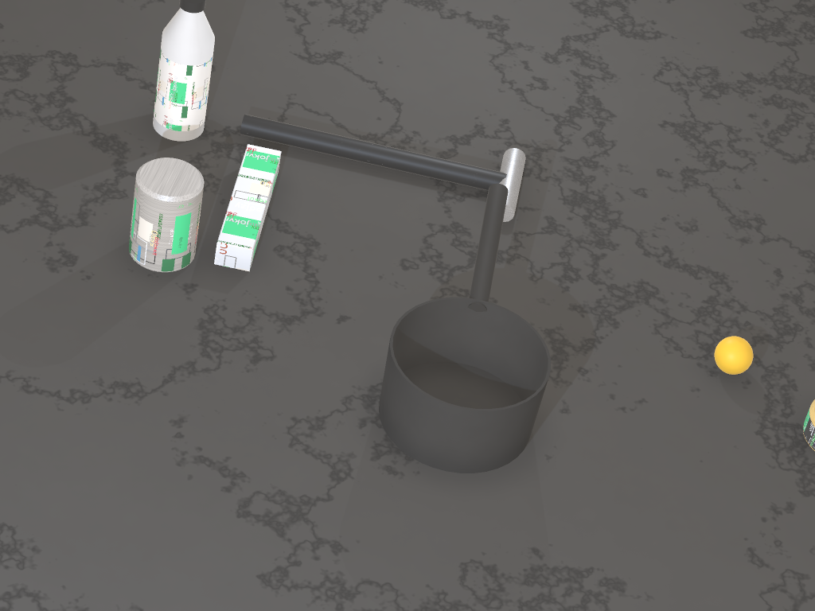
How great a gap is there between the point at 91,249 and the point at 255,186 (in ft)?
0.68

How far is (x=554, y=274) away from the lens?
2669 mm

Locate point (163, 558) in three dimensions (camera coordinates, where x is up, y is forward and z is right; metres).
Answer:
(-0.247, 2.263, -0.238)

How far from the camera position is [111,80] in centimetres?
280.5

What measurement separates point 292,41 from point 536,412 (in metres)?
0.73

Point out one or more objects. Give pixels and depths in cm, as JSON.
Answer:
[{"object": "ball", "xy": [733, 355], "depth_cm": 256.1}, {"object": "box", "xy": [247, 208], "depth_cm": 261.9}]

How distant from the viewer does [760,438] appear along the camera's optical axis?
252.1cm

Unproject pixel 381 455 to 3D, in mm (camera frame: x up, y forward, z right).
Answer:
(-156, 2412, -27)

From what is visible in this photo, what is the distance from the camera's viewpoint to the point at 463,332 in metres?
2.50

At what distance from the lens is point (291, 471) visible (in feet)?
7.79

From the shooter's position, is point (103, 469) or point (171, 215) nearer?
point (103, 469)

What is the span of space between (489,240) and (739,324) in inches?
13.09

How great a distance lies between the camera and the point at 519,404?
2.36 meters

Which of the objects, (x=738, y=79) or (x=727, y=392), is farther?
(x=738, y=79)

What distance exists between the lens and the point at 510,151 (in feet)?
9.14

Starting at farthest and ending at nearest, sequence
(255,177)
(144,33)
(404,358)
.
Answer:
(144,33) > (255,177) > (404,358)

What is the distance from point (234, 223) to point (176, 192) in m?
0.11

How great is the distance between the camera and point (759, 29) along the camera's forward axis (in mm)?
3108
